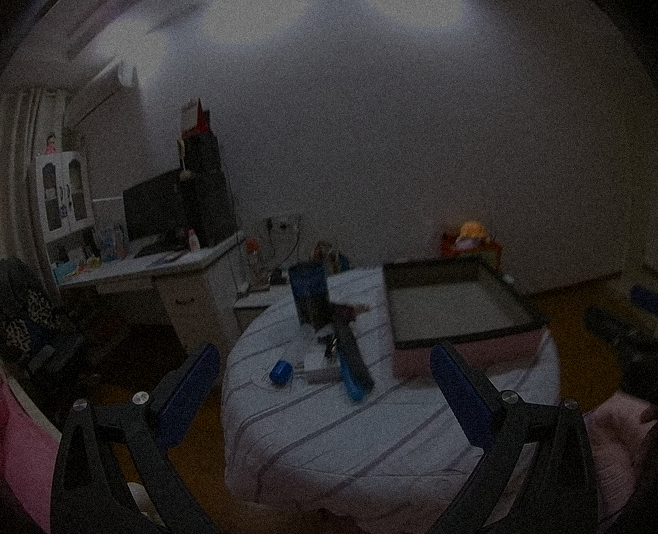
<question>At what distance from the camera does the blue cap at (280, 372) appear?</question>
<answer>The range from the camera to the blue cap at (280, 372) is 32.6 cm.</answer>
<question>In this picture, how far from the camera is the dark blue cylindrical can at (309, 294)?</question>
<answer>Relative to the camera, the dark blue cylindrical can at (309, 294) sits at a depth of 43.2 cm.</answer>
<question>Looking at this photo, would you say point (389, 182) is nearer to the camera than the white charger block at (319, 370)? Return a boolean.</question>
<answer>false</answer>
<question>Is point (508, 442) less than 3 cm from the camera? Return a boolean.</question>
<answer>false</answer>
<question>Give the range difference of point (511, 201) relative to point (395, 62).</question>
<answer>From the viewpoint, point (511, 201) is farther than point (395, 62) by approximately 20.9 cm.</answer>
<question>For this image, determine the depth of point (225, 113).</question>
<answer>The z-distance from the camera to point (225, 113) is 121.8 cm.</answer>
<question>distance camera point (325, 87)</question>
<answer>The distance from the camera to point (325, 87) is 114.2 cm.</answer>
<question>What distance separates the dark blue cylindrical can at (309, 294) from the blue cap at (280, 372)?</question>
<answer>The blue cap at (280, 372) lies at a distance from the dark blue cylindrical can at (309, 294) of about 15.0 cm.</answer>
